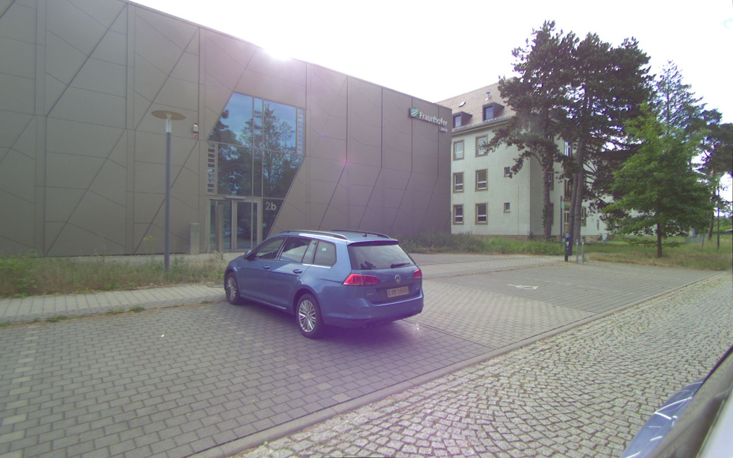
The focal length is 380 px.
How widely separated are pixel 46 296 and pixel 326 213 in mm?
14435

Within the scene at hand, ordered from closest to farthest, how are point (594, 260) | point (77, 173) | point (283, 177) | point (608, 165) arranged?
point (77, 173), point (594, 260), point (608, 165), point (283, 177)

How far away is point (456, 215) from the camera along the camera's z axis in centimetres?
4251

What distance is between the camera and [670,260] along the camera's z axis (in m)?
17.9

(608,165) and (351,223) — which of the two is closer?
(351,223)

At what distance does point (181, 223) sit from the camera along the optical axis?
53.8 feet

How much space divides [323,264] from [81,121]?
46.3 ft

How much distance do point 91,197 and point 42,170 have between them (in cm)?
166

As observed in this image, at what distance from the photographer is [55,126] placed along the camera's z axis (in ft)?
45.2

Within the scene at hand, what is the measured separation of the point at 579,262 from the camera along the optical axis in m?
17.3

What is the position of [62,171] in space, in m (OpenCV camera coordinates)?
(-10.95, -1.89, 13.88)

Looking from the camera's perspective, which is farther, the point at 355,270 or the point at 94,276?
the point at 94,276

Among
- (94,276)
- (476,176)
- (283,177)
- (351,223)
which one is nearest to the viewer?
(94,276)

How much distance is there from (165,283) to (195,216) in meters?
8.18

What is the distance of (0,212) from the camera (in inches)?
505

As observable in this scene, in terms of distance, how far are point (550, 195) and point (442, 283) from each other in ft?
83.6

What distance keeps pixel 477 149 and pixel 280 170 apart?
904 inches

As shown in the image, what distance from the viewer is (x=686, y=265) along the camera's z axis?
1705 centimetres

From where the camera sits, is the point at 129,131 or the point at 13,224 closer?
the point at 13,224

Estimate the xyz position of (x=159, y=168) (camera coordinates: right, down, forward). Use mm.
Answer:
(-8493, -2261, 15889)

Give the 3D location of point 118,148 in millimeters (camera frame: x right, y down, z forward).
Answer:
(-9600, -2912, 14980)

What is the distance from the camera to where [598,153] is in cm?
3016

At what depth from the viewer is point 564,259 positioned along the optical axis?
729 inches
